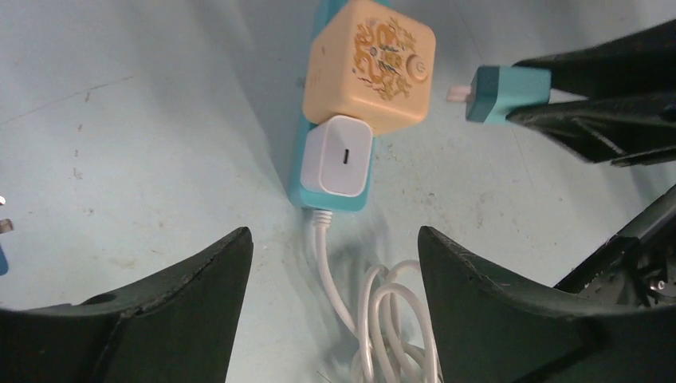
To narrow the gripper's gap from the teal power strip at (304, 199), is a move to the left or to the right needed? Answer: left
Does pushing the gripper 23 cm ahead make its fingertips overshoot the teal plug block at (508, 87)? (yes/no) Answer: yes
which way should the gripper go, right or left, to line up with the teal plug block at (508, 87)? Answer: right
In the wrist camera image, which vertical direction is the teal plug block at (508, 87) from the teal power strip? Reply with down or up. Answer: up
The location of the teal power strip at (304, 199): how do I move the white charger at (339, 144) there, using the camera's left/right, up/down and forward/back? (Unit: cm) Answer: 2.2 cm to the left, then 3.0 cm down, then 3.5 cm forward
